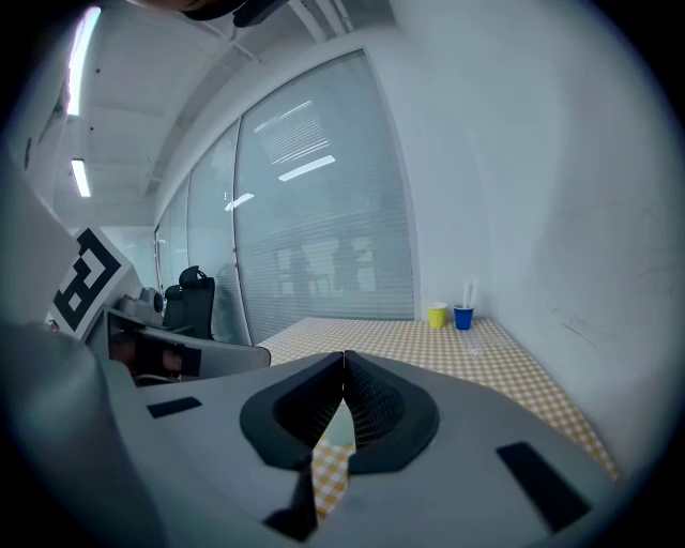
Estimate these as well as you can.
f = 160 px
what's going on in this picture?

a gripper is pointed at a table with a checkered cloth and two small cups on it, in a white room with a big glass partition and dark office chairs off to the left.

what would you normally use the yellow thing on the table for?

it's a cup, normally used for holding drinks.

Any idea how far the blue cup @ column 462, row 316 is from the yellow cup @ column 437, row 316? Roughly is fine.

About 83 mm

Is pixel column 351, row 200 at a shallower depth than the yellow cup @ column 437, row 316? Answer yes or no.

No

Camera distance of the blue cup @ column 462, row 316? Roughly is fine.

About 438 mm

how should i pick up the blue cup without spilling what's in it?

grip its sides gently, keep it upright

depth of pixel column 459, row 275
Roughly is fine.

About 502 mm

